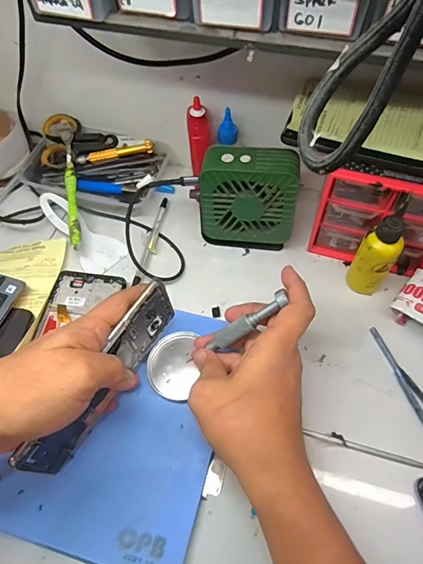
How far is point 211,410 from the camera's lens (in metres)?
0.280

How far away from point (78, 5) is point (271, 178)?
7.96 inches

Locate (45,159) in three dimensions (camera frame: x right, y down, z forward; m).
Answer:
(-0.209, -0.154, 0.511)

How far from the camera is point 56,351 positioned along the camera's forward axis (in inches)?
9.80

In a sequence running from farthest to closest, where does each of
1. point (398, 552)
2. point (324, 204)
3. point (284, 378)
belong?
point (324, 204), point (398, 552), point (284, 378)

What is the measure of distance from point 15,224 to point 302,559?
44.4 cm

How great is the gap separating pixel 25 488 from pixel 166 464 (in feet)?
0.383

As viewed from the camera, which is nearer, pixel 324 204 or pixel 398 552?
pixel 398 552

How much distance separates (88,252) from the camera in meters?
0.459

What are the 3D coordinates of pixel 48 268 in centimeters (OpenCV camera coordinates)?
(-17.9, -1.5, 44.6)

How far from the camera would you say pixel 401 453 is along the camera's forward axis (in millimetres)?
349

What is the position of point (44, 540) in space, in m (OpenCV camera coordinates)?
(-0.129, 0.200, 0.315)

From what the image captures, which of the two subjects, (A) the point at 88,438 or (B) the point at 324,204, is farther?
(B) the point at 324,204

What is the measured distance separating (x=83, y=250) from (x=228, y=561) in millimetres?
330

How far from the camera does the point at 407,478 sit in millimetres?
335

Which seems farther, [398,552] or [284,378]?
[398,552]

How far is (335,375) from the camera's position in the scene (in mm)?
387

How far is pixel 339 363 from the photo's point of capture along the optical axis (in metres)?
0.394

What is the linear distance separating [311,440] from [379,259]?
0.176 m

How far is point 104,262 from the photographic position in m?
0.458

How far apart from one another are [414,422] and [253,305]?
17.6cm

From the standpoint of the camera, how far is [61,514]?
323 mm

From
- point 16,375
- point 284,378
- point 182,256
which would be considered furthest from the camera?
point 182,256
